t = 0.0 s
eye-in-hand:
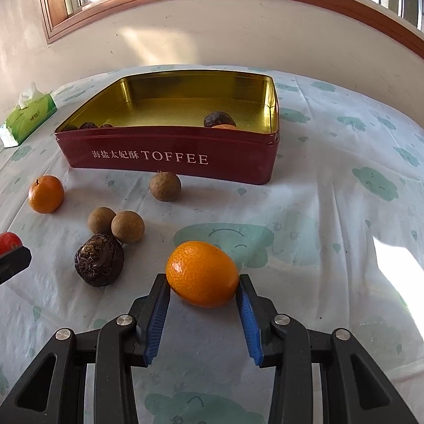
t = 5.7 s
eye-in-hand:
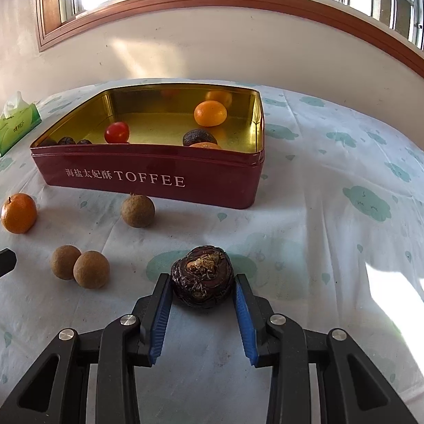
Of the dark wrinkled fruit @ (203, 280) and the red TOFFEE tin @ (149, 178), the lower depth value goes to the dark wrinkled fruit.
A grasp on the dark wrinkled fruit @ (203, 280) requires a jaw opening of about 1.3 in.
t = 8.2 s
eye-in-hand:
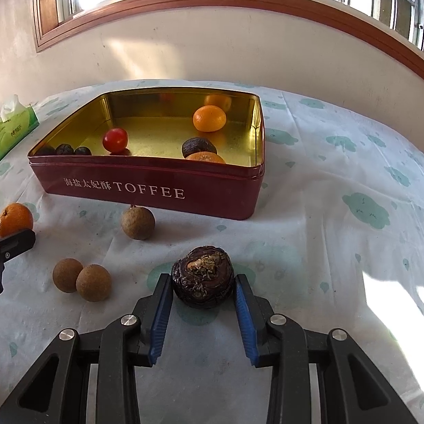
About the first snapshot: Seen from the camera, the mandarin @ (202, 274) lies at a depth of 4.0 in.
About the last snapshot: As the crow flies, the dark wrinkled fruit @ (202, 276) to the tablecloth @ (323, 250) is 4.1 in.
